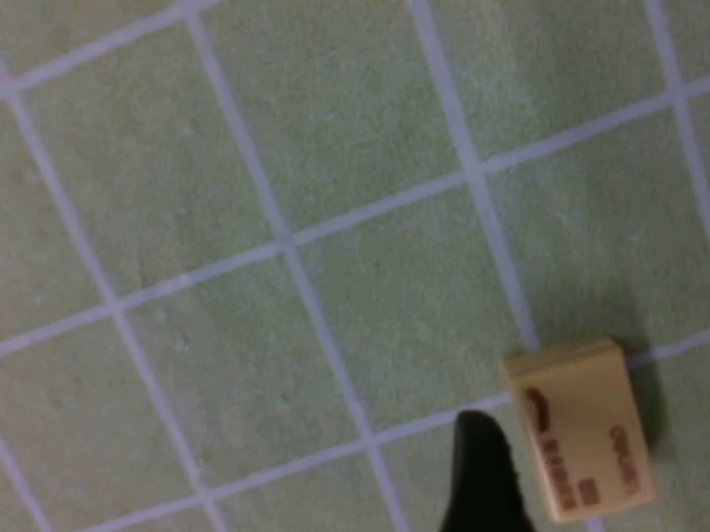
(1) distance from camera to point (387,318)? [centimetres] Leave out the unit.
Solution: 14.9
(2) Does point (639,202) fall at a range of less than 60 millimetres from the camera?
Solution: no
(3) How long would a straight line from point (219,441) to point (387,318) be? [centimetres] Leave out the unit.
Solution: 5.0
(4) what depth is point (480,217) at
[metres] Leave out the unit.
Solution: 0.141
